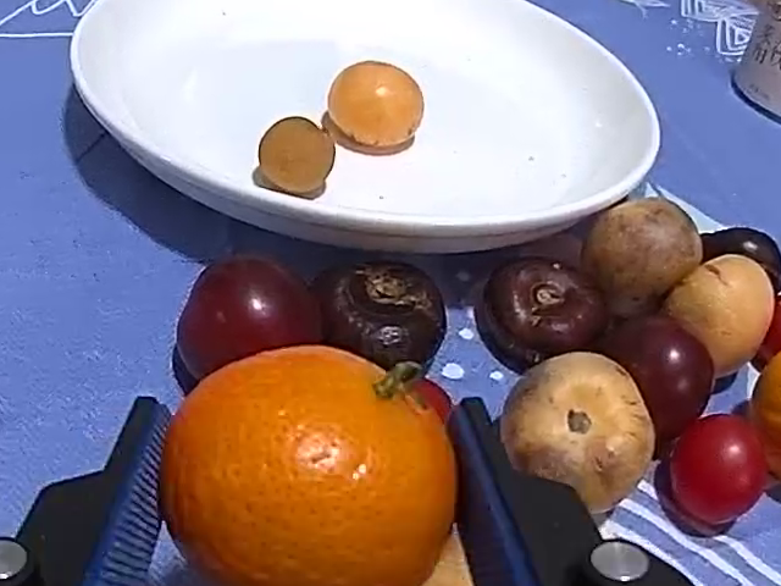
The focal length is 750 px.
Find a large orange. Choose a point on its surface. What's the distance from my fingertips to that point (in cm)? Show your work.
Where the fingertips would meet: pixel (304, 429), depth ≈ 13.1 cm
Large orange: pixel (306, 473), depth ≈ 9.6 cm
Forward = object depth − fingertip depth = 9.6 − 13.1 = -3.5 cm
Right of the fingertips ≈ 0.0 cm
Down from the fingertips ≈ -0.3 cm
Distance = √(forward² + right² + down²) = √((-3.5)² + 0.0² + (-0.3)²) = 3.5 cm
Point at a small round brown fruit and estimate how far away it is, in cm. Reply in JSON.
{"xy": [577, 423], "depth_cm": 18.4}
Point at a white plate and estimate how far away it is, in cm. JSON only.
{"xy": [537, 131], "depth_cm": 34.0}
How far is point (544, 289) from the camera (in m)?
0.236
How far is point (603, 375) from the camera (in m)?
0.191
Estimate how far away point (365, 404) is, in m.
0.104
